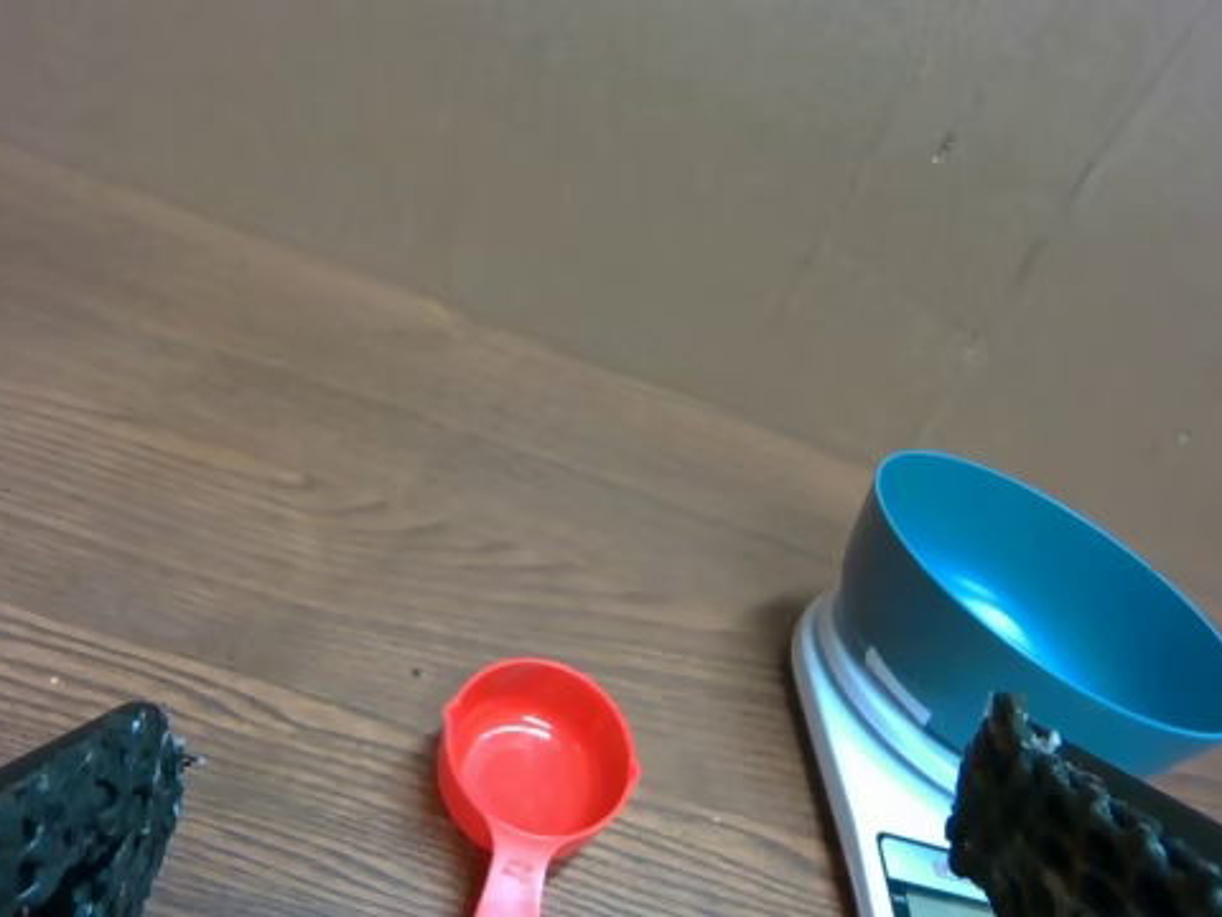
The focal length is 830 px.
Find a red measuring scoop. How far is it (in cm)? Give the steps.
Position in the image: (533, 760)
Edge pixels: (510, 659), (558, 857)
Apparent span = sqrt((558 - 510)^2 + (857 - 659)^2) = 204 px
True span: about 6.8 cm
Depth = focal length * true span / apparent span = 830 * 6.8 / 204 = 27.7 cm
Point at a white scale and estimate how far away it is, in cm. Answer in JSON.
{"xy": [849, 750], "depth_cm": 33.3}
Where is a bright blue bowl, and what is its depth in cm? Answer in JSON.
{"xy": [1045, 612], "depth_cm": 41.5}
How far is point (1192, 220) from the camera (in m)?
0.562
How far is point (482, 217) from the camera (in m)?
0.575
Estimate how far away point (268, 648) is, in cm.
29.8
